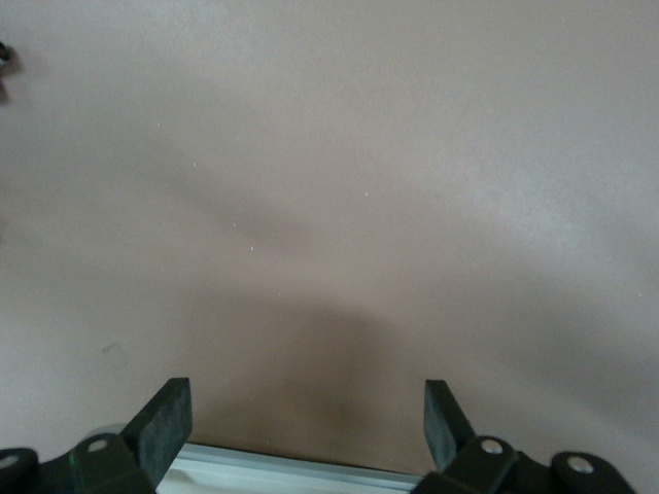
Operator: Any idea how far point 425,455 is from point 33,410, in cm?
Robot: The 3D distance between point 425,455 and point 33,410 comes to 40.1 cm.
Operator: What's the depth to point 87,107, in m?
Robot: Point 87,107 lies at roughly 0.327 m from the camera.
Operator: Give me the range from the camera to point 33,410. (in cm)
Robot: The distance from the camera to point 33,410 is 40.3 cm.
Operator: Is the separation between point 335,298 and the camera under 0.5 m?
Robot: Yes
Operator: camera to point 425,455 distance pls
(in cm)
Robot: The depth of point 425,455 is 39.9 cm.
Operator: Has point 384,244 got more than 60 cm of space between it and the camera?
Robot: No
